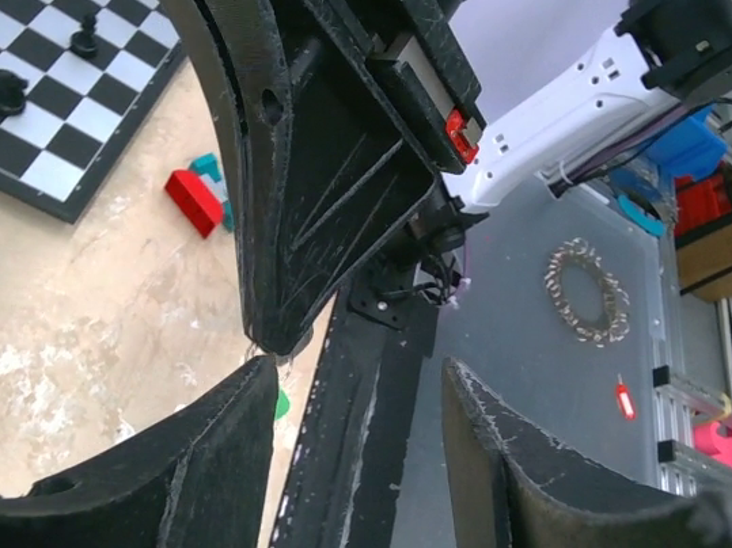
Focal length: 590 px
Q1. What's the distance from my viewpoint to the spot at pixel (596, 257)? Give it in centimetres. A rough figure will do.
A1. Depth: 88 centimetres.

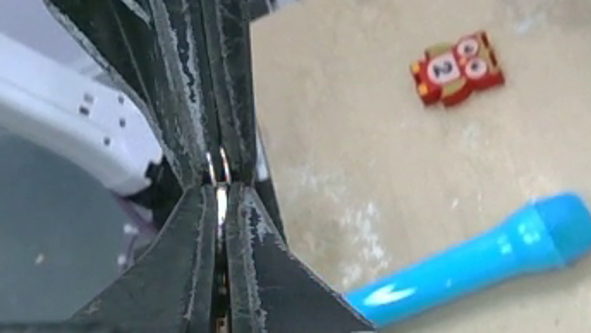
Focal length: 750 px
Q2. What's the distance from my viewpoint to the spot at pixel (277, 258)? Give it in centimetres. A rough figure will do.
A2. Depth: 10 centimetres.

